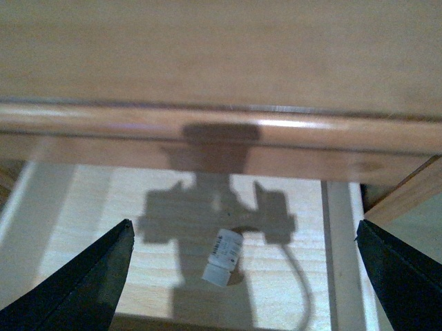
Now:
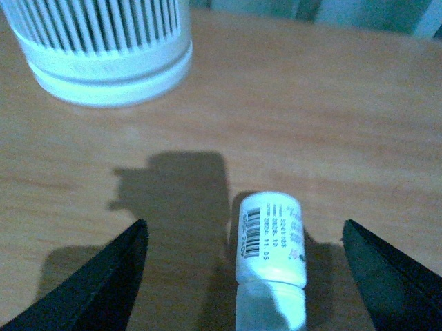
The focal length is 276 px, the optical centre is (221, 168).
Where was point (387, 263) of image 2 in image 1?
on the gripper
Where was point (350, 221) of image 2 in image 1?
on the gripper
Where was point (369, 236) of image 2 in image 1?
on the gripper
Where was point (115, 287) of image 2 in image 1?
on the gripper
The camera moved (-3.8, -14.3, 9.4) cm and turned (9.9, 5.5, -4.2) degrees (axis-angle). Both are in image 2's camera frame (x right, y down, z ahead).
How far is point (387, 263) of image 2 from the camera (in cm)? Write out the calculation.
Same point in image 1: it moves with the camera, so can't triangulate
Estimated depth ≈ 8.0 cm
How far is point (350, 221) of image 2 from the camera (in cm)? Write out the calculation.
Same point in image 1: it moves with the camera, so can't triangulate
Estimated depth ≈ 10.0 cm
